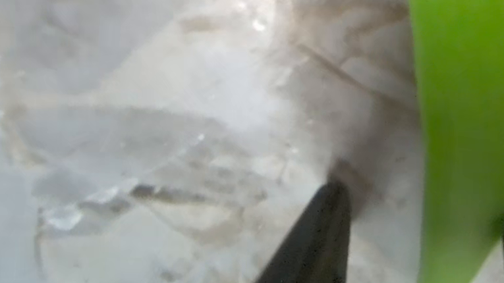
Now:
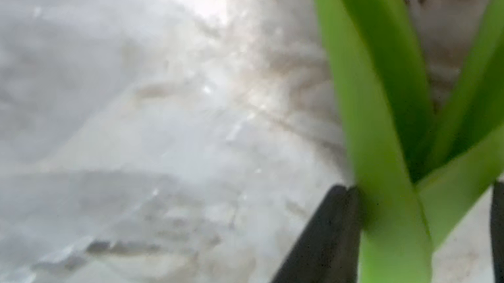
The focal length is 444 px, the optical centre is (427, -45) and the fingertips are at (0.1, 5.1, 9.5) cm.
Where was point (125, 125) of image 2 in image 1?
[171, 60]
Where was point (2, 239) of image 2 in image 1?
[49, 174]
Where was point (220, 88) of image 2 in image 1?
[271, 25]
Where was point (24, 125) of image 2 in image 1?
[69, 53]
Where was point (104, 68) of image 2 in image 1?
out of view
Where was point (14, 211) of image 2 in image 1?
[61, 145]
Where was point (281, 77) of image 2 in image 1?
[338, 16]
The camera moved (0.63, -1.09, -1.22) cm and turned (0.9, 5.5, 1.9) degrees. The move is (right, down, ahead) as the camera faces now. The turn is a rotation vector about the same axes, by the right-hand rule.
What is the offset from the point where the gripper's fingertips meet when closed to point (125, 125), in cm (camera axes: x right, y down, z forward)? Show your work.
In image 1: (171, 60)
Lens distortion: small, but non-square pixels can throw off triangulation
Depth ≈ 8.9 cm
Right of the camera ≈ -6.1 cm
Down from the camera ≈ 3.2 cm
From the fingertips = (right, down, depth) - fingertips = (-6.1, 3.2, 8.9) - (0.1, 5.1, 9.5) = (-6.2, -1.9, -0.6) cm
Would the fingertips close on that exact spot? no
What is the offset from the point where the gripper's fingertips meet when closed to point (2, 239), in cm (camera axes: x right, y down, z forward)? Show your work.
In image 1: (49, 174)
Lens distortion: small
With the camera's turn undone = (49, 174) rotated by (-0.9, -5.5, -1.9) degrees = (-26, 218)
Parallax in x = -26 - 2 = -28 px
Pixels from centre = -26 - 427 = -453 px
Depth = (focal length · move right - pixels from centre · move ahead) / parallax = (444 · 0.63 - (-453) · (-1.22)) / (-28) = (279.72 - 552.66) / (-28) = -272.94 / (-28) = 9.7 cm
Right of the camera ≈ -9.4 cm
Down from the camera ≈ 5.9 cm
From the fingertips = (right, down, depth) - fingertips = (-9.4, 5.9, 9.7) - (0.1, 5.1, 9.5) = (-9.5, 0.8, 0.2) cm
Would the fingertips close on that exact spot? no
